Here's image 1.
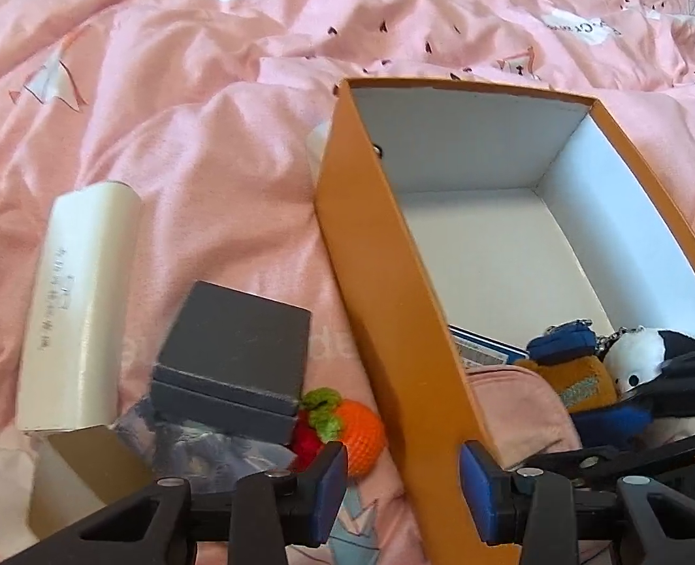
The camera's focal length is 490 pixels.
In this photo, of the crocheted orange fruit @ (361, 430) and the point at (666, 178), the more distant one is the point at (666, 178).
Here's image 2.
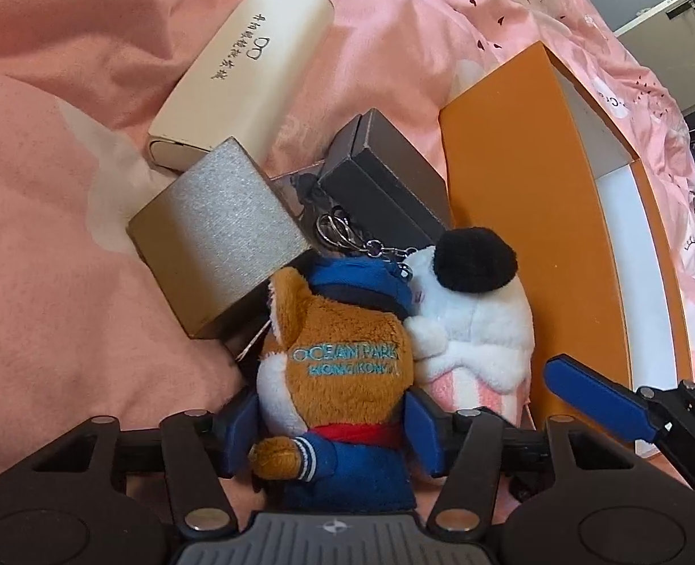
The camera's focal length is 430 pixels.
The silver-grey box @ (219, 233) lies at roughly 16 centimetres from the camera.
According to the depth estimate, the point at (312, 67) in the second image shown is 25 centimetres from the camera.
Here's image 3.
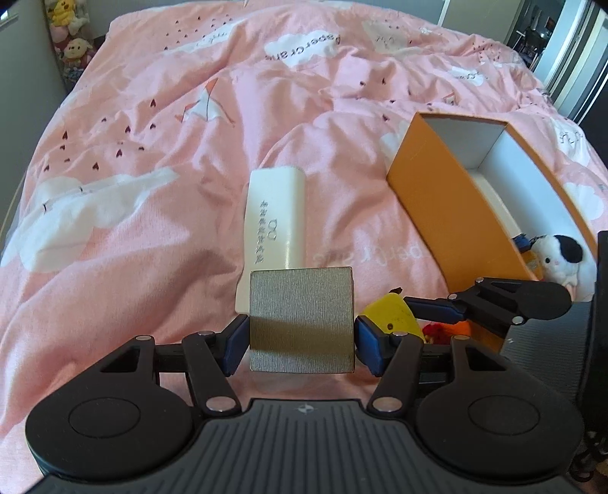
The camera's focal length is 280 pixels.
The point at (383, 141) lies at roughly 36 centimetres from the camera.
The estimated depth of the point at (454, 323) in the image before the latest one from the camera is 16 centimetres.
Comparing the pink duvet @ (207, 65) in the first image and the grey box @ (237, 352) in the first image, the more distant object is the pink duvet.
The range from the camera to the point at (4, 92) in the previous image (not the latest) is 10 centimetres.
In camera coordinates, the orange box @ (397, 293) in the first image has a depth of 24 centimetres.
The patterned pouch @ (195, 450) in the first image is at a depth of 23 centimetres.
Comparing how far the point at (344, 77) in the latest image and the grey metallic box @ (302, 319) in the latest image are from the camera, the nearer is the grey metallic box @ (302, 319) in the latest image.
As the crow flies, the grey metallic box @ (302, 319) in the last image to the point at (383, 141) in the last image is 31 centimetres.
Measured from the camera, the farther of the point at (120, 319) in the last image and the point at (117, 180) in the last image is the point at (117, 180) in the last image.
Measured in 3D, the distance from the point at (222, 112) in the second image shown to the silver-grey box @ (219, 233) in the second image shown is 8 centimetres.
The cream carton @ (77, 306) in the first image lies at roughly 25 centimetres from the camera.
